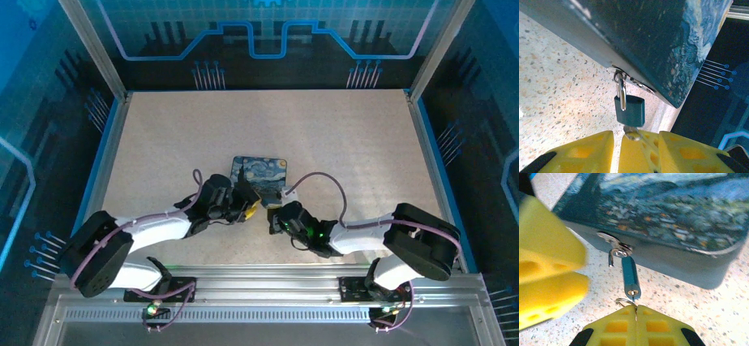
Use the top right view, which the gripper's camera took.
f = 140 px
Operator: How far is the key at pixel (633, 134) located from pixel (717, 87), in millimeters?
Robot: 656 millimeters.
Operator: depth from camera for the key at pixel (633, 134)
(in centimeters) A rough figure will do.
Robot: 12 centimeters.
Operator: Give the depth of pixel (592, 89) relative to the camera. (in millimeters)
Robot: 143 millimeters.
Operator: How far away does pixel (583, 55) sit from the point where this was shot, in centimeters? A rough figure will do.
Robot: 12 centimeters.
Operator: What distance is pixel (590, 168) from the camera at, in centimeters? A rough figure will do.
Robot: 5 centimeters.
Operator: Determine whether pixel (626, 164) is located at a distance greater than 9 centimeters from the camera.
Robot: Yes.
